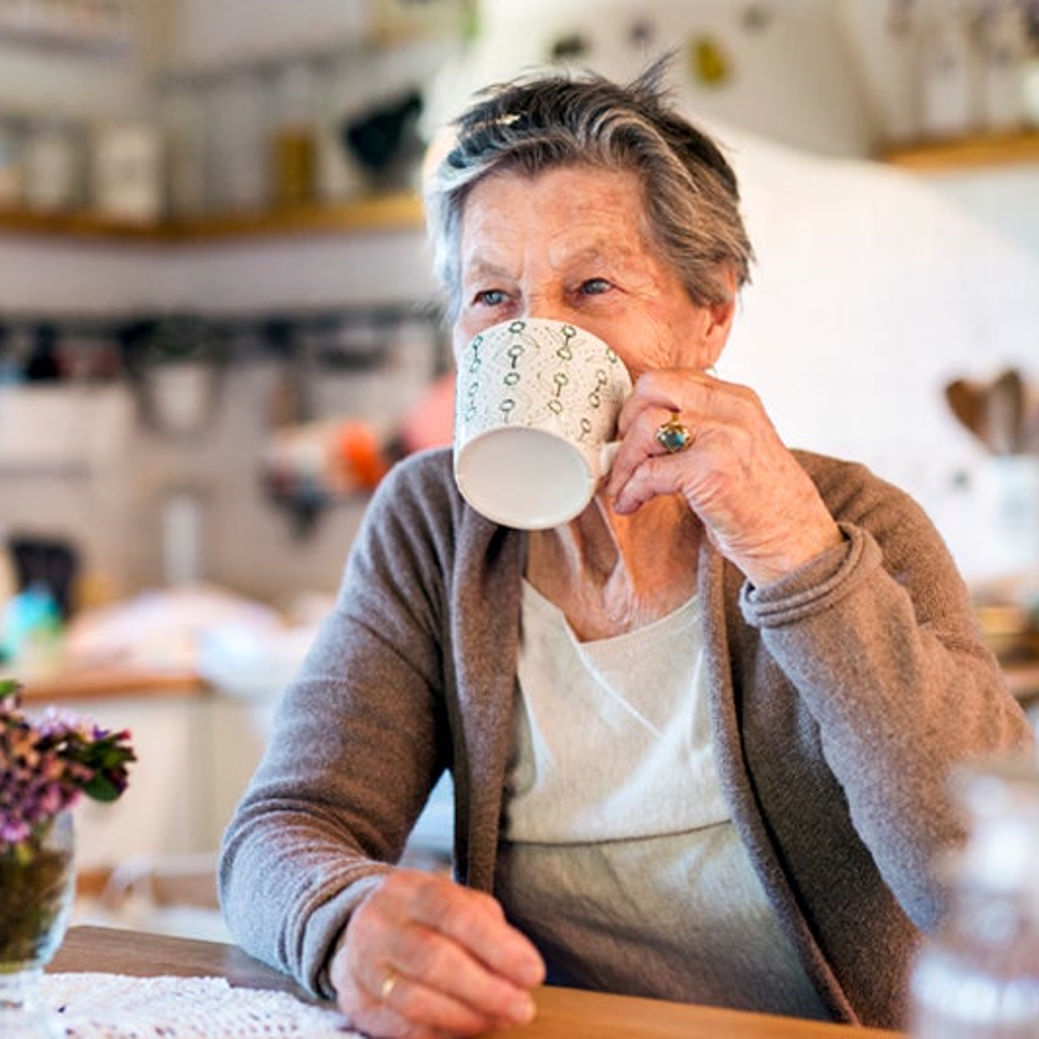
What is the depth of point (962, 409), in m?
3.598
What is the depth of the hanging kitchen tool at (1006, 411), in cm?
356.8
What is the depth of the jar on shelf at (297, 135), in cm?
442.2
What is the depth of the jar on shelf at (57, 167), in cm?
429.7
